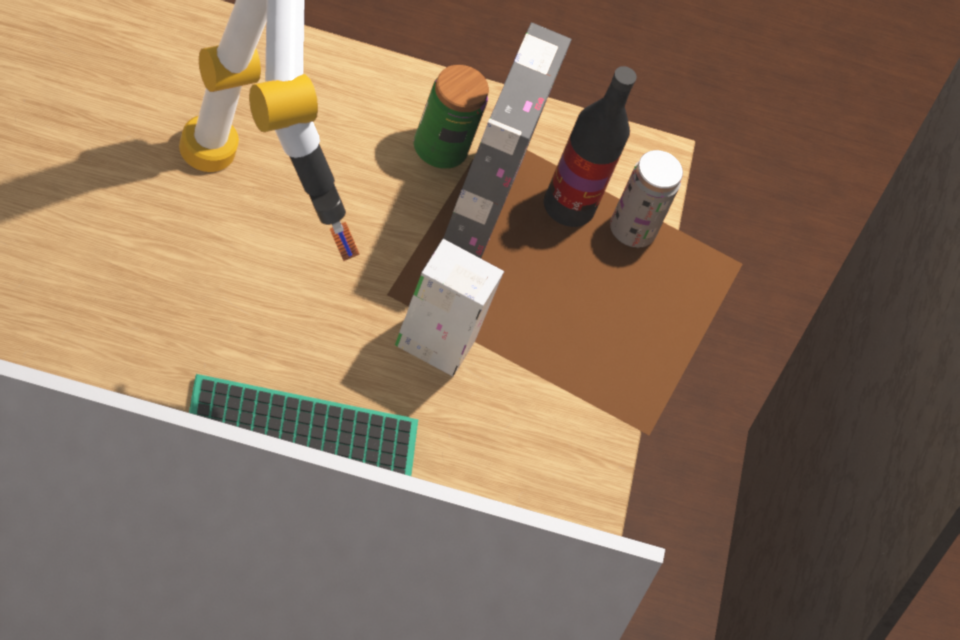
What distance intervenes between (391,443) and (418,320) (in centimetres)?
17.1

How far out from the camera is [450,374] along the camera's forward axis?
170.32 inches

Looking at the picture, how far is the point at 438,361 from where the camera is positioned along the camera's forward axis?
4.317 meters

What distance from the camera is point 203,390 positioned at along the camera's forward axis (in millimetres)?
4207

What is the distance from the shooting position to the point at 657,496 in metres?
5.115

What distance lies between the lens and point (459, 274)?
4.204 metres

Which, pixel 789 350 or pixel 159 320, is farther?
pixel 789 350

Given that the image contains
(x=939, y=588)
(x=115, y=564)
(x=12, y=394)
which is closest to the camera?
(x=12, y=394)

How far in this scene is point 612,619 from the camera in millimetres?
4049

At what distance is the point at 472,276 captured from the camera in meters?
4.207

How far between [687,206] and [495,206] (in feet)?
3.849

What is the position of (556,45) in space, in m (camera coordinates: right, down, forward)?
(0.103, -0.368, 4.303)

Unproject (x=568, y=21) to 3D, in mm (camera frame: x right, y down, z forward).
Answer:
(155, -523, 5625)

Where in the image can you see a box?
[448, 307]

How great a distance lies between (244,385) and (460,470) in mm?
307

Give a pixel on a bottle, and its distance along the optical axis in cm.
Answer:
(591, 155), 438.0 cm

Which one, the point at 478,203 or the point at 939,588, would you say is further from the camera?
the point at 939,588

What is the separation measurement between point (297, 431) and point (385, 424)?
12.0 cm

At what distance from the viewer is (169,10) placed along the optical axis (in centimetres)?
456.4
